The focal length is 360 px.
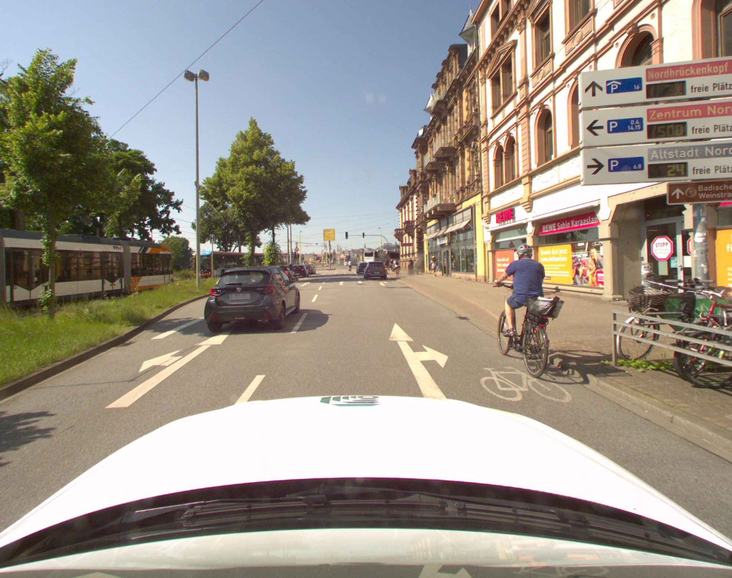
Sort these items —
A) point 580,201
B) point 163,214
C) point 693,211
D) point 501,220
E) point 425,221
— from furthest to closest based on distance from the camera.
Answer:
point 163,214, point 425,221, point 501,220, point 580,201, point 693,211

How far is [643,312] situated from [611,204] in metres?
8.03

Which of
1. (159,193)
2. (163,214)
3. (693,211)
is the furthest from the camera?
(163,214)

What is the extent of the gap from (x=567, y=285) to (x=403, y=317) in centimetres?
805

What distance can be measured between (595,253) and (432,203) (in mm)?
17606

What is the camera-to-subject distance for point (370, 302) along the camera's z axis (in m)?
13.3

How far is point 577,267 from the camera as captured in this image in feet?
44.5

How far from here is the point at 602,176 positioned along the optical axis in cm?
559

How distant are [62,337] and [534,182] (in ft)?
55.2

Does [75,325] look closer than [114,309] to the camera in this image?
Yes

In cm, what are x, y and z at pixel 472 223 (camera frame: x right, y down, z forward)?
(673, -415, 2307)

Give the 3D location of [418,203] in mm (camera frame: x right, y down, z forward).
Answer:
(5681, -9301, 39124)

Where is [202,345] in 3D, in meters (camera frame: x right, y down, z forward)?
(-3.23, 1.09, 6.97)

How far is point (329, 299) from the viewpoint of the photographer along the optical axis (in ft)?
46.8

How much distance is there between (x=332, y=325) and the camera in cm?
858

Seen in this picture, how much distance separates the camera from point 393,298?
48.3ft

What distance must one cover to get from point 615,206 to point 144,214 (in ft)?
175

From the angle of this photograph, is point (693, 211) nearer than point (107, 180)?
Yes

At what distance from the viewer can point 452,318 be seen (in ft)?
31.9

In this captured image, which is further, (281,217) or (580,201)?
(281,217)

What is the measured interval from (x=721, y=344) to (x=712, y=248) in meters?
6.75

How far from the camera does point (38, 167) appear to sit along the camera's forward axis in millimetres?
7791

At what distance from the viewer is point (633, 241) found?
11550mm
